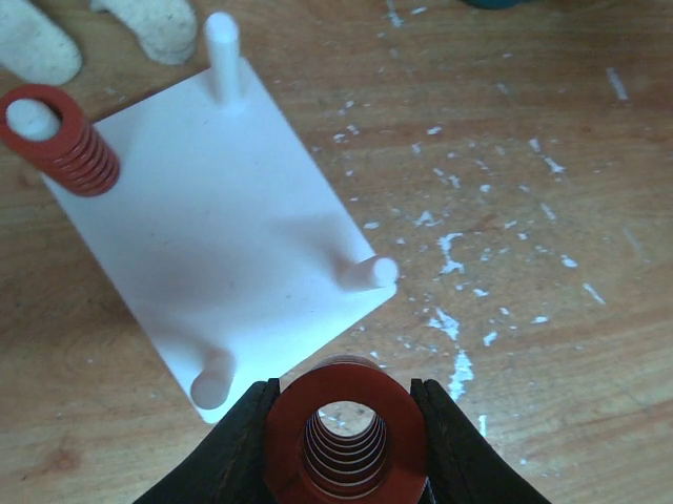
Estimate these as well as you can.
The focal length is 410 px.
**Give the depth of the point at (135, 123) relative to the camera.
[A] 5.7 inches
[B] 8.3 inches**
B

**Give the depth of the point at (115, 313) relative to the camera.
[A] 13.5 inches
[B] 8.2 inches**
B

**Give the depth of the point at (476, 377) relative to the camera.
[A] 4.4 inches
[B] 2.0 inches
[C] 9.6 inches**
C

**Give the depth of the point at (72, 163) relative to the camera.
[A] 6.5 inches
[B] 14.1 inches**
A

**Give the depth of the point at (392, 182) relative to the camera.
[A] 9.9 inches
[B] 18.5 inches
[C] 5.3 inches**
A

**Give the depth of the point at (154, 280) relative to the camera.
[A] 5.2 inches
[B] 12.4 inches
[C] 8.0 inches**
C

